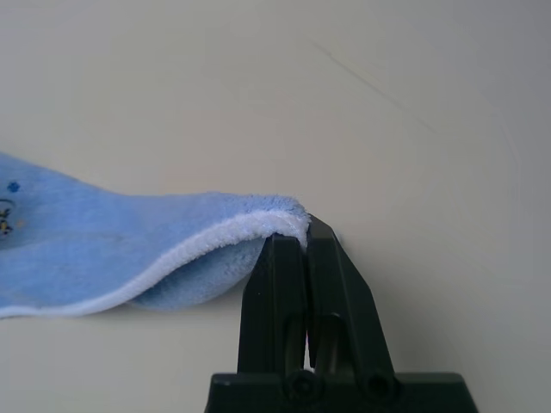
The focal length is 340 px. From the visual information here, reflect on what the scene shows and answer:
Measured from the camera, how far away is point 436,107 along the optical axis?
266 millimetres

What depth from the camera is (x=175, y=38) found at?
0.280 meters

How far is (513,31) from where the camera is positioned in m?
0.296

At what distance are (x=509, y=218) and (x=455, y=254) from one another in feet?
0.169

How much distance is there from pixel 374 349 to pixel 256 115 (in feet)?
0.700

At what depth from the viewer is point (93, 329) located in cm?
21.1

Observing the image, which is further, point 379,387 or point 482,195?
point 482,195

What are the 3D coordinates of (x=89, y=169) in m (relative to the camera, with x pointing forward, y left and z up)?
(0.237, 0.128, 0.026)

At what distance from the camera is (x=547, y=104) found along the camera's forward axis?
0.271 metres

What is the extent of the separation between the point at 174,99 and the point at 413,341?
237mm

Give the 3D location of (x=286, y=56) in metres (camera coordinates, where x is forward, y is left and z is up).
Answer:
(0.278, -0.013, 0.124)

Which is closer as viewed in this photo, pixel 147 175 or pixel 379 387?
pixel 379 387

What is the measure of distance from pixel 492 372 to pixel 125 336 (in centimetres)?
22.5

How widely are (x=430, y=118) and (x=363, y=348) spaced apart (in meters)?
0.240

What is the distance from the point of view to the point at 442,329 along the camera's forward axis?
209 mm

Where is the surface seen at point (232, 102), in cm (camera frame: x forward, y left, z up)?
(26.0, 3.0, 8.0)

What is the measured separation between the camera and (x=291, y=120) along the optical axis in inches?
10.12

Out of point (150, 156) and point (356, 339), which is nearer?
point (356, 339)

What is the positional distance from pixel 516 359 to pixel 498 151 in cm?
14.6

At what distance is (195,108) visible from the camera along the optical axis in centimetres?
25.7

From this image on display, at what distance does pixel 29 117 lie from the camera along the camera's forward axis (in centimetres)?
25.0
